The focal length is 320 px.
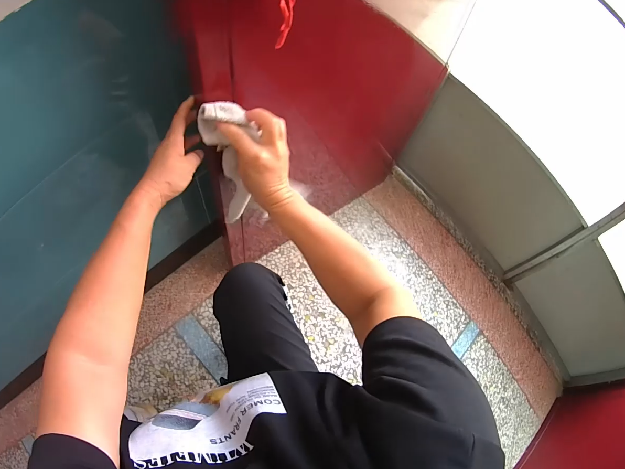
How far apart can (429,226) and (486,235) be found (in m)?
0.222

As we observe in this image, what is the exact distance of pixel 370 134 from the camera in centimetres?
109.5

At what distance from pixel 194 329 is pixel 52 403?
0.748 m

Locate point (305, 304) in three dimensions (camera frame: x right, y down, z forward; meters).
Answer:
(-0.018, 0.211, 0.966)

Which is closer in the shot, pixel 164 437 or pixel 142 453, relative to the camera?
pixel 142 453

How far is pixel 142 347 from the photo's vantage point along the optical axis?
827 millimetres

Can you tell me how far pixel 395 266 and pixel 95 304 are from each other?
0.944 meters

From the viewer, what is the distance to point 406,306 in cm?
35.2

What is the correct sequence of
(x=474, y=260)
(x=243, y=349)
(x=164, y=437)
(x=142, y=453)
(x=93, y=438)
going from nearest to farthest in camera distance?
(x=93, y=438), (x=142, y=453), (x=164, y=437), (x=243, y=349), (x=474, y=260)

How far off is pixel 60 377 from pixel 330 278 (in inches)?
12.44

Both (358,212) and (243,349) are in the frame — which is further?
(358,212)

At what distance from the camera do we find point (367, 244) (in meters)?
1.077

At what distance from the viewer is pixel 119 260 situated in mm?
277

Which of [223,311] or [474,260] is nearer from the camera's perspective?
[223,311]

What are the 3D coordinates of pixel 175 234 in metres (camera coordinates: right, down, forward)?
(-0.433, -0.003, 0.962)

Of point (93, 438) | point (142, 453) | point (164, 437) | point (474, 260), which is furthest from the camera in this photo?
point (474, 260)

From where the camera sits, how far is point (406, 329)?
0.294m

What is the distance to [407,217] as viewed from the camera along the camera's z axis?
113.8cm

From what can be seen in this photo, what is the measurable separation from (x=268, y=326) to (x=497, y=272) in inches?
39.41

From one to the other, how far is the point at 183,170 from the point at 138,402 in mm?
793

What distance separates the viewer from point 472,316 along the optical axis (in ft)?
3.378

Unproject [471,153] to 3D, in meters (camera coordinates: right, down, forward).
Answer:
(0.512, -0.252, 0.912)

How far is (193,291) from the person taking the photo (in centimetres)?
93.4
